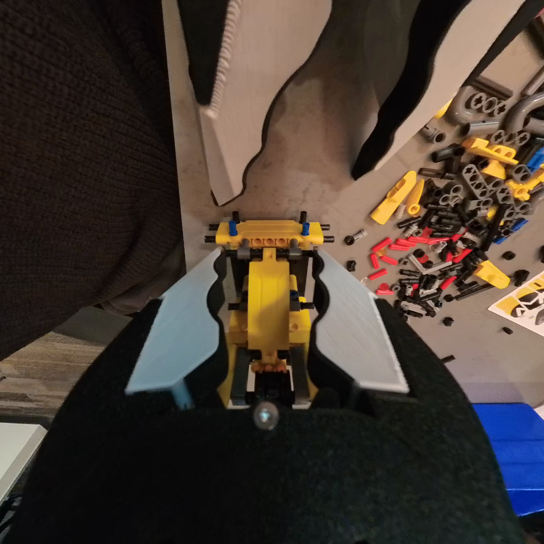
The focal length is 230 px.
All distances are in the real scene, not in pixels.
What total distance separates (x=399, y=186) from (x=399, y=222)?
31mm

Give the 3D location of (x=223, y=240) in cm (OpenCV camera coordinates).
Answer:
(-3.3, -2.1, 15.3)

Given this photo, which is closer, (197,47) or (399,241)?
(197,47)

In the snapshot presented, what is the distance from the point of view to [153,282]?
1.020 ft

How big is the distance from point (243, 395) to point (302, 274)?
9.2 cm

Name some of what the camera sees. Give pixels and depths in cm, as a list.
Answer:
- yellow brick-built model (267, 309): 13.1 cm
- sticker sheet (524, 306): 23.4 cm

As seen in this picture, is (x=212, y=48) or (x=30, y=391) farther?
(x=30, y=391)

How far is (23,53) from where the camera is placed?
0.111 meters

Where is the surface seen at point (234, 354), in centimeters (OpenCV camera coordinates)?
(-2.3, 5.0, 13.9)

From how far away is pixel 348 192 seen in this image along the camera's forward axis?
16.7 centimetres

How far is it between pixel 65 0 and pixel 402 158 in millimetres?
214

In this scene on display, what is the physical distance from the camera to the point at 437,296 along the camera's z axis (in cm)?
21.5

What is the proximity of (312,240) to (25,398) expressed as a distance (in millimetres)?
2933

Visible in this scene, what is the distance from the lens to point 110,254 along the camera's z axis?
0.201 meters

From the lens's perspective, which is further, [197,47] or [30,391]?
[30,391]

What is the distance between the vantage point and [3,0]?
10.1 centimetres

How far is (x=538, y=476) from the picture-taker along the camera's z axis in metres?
0.281

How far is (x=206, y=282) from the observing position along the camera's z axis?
4.00 inches
